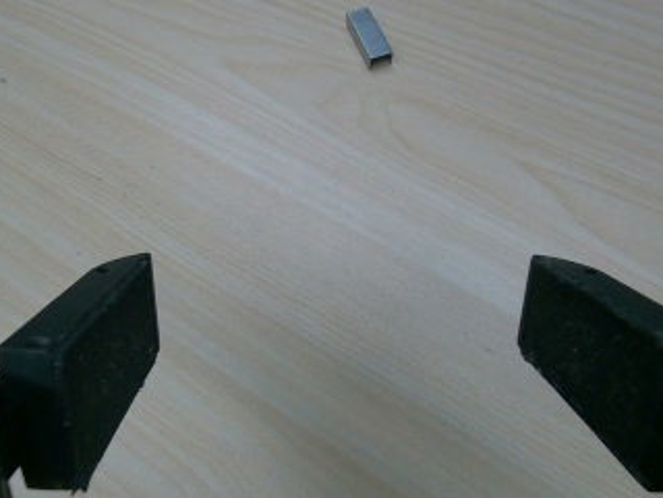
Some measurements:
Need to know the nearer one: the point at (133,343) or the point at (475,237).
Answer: the point at (133,343)
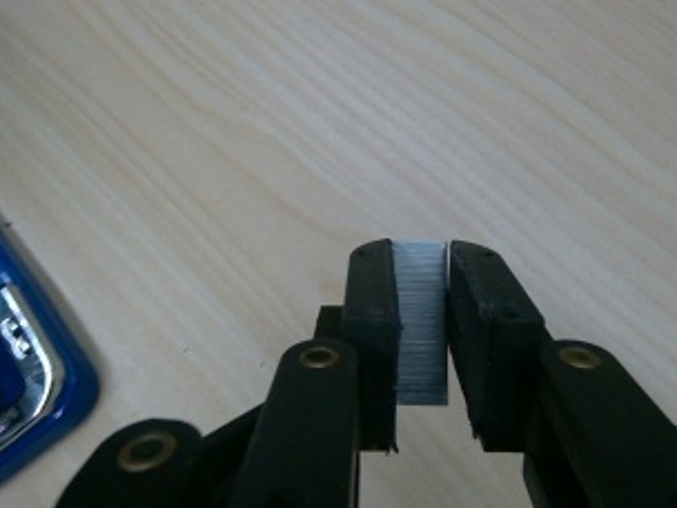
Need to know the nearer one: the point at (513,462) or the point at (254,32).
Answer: the point at (513,462)
